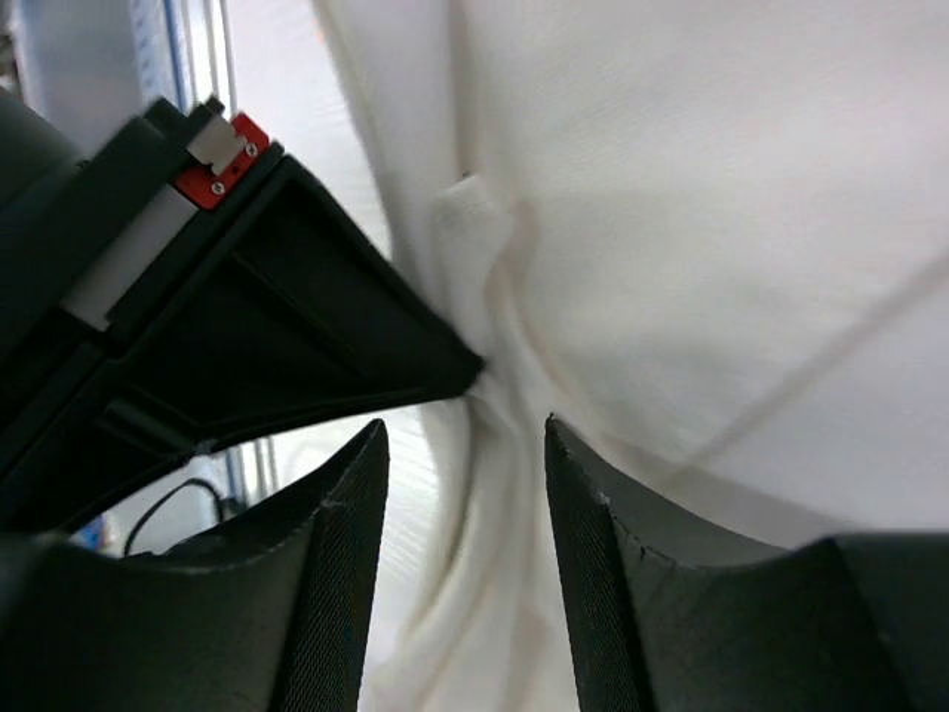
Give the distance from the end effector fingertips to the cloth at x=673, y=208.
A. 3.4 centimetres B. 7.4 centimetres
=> B
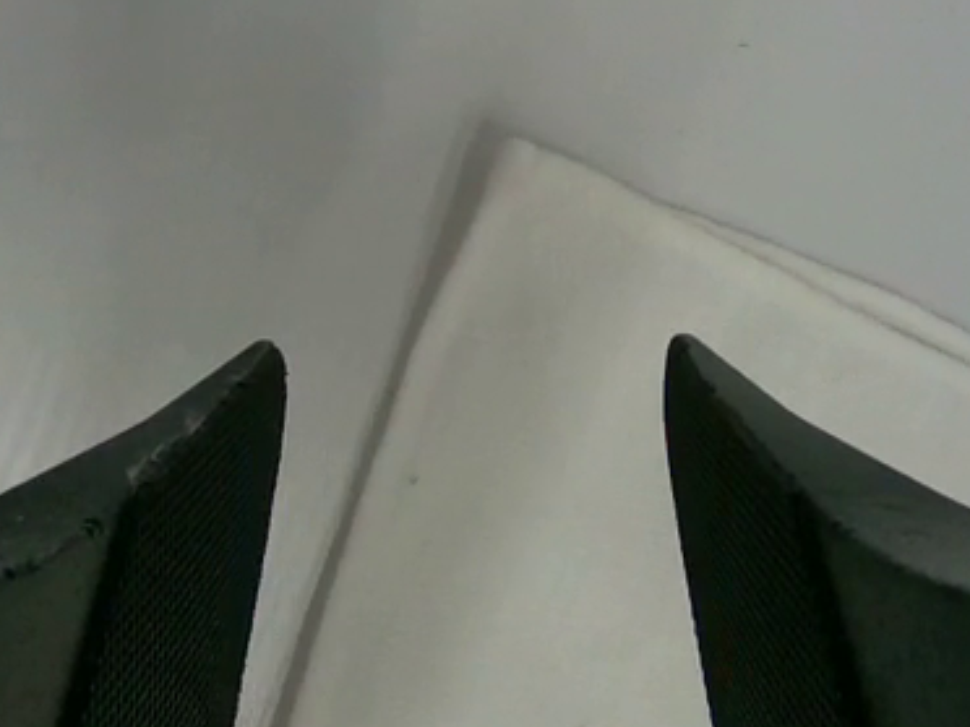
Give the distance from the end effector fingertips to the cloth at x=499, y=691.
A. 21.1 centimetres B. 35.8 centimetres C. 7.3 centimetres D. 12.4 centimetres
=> D
